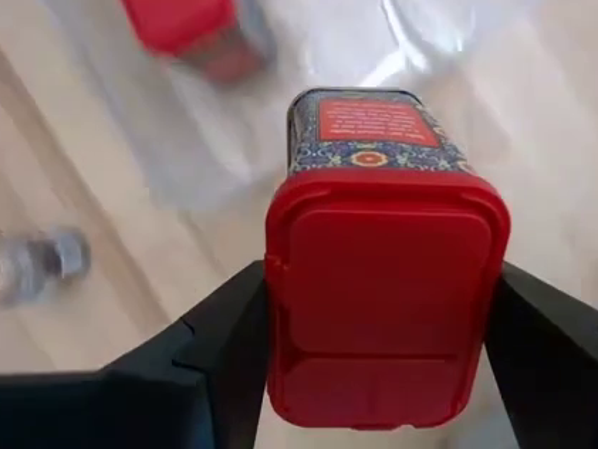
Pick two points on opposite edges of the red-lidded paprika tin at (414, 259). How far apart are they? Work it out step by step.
True span: about 4.5 cm
Edge pixels: (266, 259), (502, 259)
Apparent span = 502 - 266 = 236 px
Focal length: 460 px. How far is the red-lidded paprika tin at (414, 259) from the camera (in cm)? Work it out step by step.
Depth = focal length * true span / apparent span = 460 * 4.5 / 236 = 8.8 cm
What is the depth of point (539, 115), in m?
0.265
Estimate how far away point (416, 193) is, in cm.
8.3
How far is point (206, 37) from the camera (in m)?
0.204
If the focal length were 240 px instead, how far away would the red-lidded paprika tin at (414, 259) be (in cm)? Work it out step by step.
Depth = focal length * true span / apparent span = 240 * 4.5 / 236 = 4.6 cm
